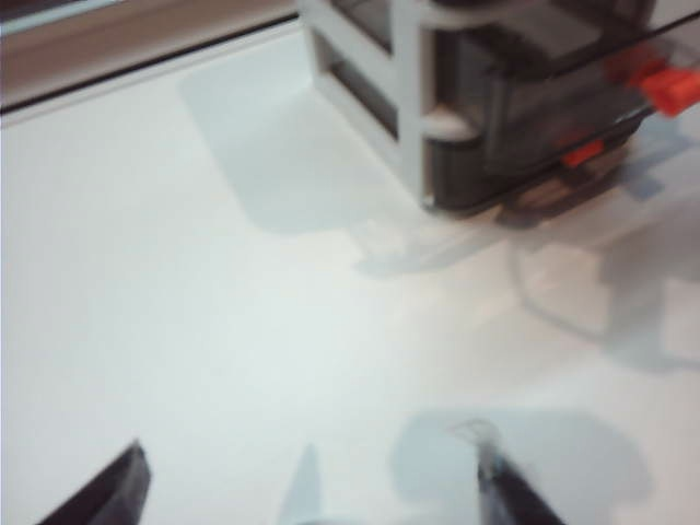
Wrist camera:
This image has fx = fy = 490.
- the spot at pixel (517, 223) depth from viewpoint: 247 mm
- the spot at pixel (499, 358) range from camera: 203 mm
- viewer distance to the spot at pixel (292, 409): 198 mm
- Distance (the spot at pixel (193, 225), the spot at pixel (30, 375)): 102 mm
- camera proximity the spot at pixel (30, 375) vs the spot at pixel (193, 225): the spot at pixel (30, 375)
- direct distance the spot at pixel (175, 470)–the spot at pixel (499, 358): 133 mm
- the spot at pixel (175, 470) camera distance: 188 mm
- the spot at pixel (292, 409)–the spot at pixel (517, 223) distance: 140 mm
